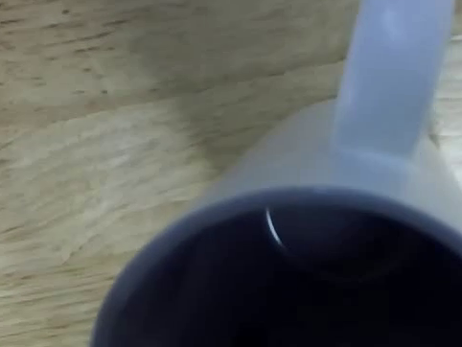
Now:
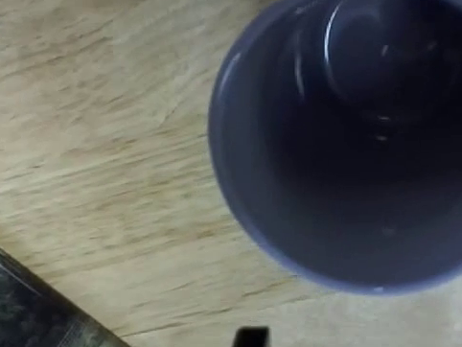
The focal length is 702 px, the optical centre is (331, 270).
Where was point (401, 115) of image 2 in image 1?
[350, 274]
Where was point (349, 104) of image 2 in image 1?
[290, 257]
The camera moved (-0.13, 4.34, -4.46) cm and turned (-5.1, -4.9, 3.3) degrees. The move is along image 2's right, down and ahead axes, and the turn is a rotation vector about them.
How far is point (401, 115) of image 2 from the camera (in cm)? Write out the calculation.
In image 1: (350, 274)
Lens distortion: small
Corrected for the turn = (350, 274) rotated by (5.1, 4.9, -3.3) degrees = (409, 208)
Parallax in y = 208 - 115 = 93 px
Pixels from centre = 208 - 270 = -62 px
Depth = (focal length * move down - pixels from centre * move ahead) / parallax = (702 * 4.34 - (-62) * (-4.46)) / 93 = (3046.68 - 276.52) / 93 = 2770.16 / 93 = 29.8 cm
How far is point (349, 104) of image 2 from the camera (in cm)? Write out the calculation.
In image 1: (290, 257)
Lens distortion: small
Corrected for the turn = (290, 257) rotated by (5.1, 4.9, -3.3) degrees = (348, 195)
Parallax in y = 195 - 104 = 91 px
Pixels from centre = 195 - 270 = -75 px
Depth = (focal length * move down - pixels from centre * move ahead) / parallax = (702 * 4.34 - (-75) * (-4.46)) / 91 = (3046.68 - 334.5) / 91 = 2712.18 / 91 = 29.8 cm
